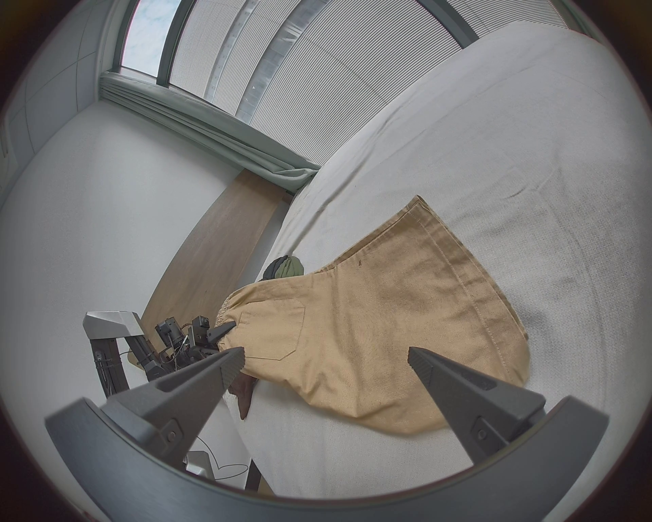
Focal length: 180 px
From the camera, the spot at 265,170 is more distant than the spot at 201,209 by 0.180 metres.
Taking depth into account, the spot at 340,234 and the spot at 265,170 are 1.061 metres apart.
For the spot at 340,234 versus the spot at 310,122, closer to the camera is the spot at 340,234.
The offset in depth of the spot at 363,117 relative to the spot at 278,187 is -0.466 metres.
